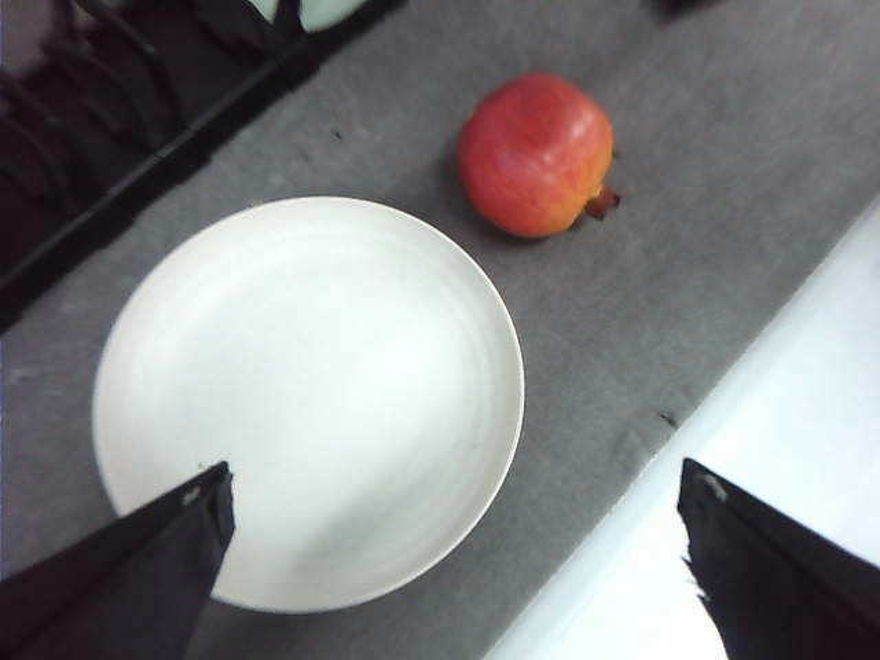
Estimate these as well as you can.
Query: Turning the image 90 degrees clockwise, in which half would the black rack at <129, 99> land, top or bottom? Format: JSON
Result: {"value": "top"}
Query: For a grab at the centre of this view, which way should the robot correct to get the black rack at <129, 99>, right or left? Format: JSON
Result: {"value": "left"}
